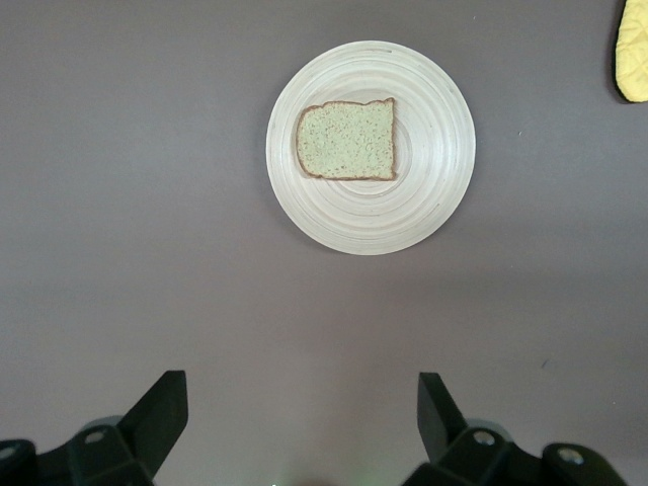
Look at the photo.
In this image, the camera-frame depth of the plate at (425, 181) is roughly 586 mm.
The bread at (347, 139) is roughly 141 mm across.
